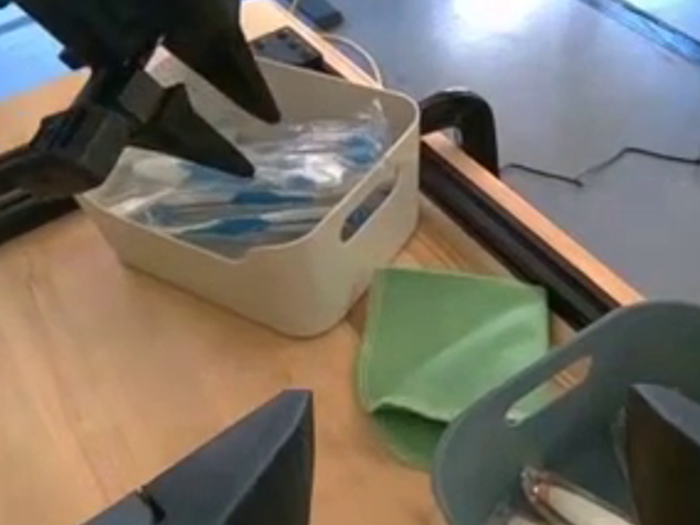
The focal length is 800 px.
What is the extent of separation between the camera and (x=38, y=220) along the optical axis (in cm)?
56.1

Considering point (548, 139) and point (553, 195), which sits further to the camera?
point (548, 139)

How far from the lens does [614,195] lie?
1.687m

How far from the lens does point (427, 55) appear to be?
2.205 meters

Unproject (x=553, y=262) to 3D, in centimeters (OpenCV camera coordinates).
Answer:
(11.5, 0.0, 44.3)

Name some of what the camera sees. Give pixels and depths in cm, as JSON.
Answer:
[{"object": "green cloth", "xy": [442, 351], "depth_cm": 41.2}]

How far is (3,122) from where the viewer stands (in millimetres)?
665

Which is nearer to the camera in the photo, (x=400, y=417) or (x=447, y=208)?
(x=400, y=417)

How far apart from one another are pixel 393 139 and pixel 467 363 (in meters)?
0.137

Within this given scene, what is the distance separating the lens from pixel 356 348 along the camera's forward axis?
0.442 m

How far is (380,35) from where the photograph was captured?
91.20 inches

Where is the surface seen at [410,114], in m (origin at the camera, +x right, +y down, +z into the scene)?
(0.035, -0.083, 0.449)

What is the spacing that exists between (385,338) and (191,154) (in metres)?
0.140

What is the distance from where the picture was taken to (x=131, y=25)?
1.204 ft

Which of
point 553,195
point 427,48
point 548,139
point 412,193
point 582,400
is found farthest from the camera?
point 427,48

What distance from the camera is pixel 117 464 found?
1.360 ft

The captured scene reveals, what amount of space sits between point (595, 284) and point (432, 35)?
1966 mm

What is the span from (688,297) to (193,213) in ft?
4.047
